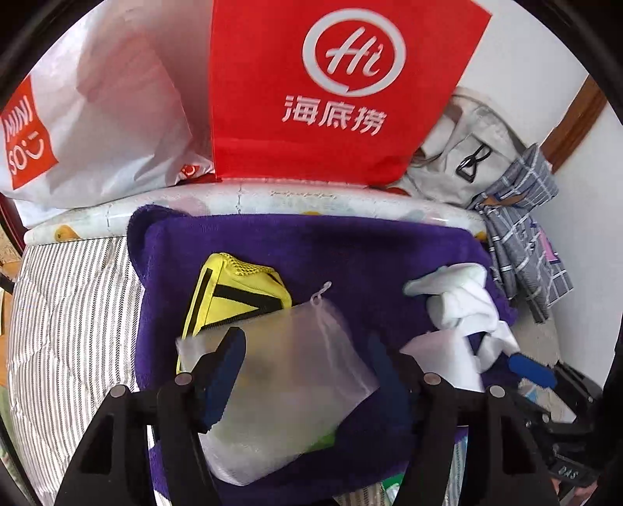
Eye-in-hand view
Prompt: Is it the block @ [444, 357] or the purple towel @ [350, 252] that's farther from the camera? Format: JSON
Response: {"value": "purple towel"}

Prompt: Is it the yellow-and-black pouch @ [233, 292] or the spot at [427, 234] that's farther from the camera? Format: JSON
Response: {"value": "spot at [427, 234]"}

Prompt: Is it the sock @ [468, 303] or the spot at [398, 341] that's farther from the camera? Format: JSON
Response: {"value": "spot at [398, 341]"}

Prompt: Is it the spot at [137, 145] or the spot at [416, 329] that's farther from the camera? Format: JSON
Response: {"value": "spot at [416, 329]"}

